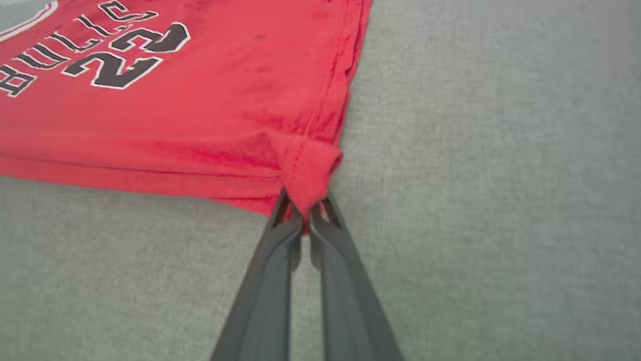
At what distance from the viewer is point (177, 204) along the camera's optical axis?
16.7 cm

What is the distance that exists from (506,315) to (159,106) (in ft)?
0.78

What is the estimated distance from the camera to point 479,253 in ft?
0.48

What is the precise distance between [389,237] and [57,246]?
202 millimetres

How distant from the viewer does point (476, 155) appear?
16.9 centimetres

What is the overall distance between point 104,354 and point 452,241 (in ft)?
0.63

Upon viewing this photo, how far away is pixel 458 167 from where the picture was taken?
0.17 meters

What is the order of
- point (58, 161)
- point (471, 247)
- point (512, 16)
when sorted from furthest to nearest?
point (512, 16) → point (58, 161) → point (471, 247)

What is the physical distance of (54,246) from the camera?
0.16 m

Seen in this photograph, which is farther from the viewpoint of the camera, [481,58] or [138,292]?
[481,58]

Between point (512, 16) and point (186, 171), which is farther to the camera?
point (512, 16)

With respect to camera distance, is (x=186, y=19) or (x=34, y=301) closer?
(x=34, y=301)

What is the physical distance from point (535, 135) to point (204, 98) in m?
0.21

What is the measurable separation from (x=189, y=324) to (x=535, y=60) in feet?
0.90

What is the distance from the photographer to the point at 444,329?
5.37 inches

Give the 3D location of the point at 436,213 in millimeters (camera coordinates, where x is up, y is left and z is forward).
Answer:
(-17, -62, 157)

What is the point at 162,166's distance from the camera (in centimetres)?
16.3

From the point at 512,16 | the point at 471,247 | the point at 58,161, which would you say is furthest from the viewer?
the point at 512,16

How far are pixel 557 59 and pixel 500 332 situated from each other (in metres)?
0.19

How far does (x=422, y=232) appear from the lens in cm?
15.3

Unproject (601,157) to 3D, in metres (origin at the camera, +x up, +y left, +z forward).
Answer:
(0.013, -0.161, 0.165)

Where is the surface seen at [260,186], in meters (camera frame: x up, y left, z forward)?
(-0.003, 0.033, 0.155)

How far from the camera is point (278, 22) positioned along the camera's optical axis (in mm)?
235
